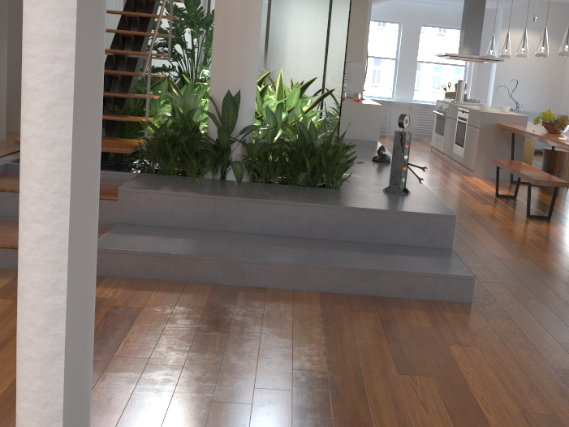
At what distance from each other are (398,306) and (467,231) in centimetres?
218

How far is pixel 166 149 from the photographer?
5021 mm

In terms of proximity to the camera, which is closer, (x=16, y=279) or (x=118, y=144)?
(x=16, y=279)

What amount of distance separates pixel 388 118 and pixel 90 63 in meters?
12.9

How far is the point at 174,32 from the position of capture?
8.45 metres

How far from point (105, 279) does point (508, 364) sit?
2.09 metres

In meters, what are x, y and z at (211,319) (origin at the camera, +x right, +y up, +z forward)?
(-0.34, -0.50, 3.42)

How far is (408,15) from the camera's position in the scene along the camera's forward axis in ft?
43.6

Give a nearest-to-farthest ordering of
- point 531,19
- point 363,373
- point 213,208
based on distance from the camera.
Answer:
point 363,373 < point 213,208 < point 531,19

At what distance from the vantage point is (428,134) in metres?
13.6

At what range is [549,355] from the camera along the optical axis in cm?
327

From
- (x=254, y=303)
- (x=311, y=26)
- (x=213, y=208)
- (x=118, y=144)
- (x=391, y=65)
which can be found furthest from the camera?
(x=391, y=65)

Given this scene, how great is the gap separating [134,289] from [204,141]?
1.52 meters

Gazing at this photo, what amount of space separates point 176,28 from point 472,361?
608 centimetres

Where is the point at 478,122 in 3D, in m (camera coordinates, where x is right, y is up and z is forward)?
(2.45, 1.15, 8.94)

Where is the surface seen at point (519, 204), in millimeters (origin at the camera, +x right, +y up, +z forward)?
(2421, 95, 7271)

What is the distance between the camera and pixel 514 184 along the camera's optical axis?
340 inches

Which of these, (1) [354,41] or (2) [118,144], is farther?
(1) [354,41]

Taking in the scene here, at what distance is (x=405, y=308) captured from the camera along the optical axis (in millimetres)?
3769

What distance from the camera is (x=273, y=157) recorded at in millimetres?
4997

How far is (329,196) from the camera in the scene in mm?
4762

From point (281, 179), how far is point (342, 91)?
3.53 feet
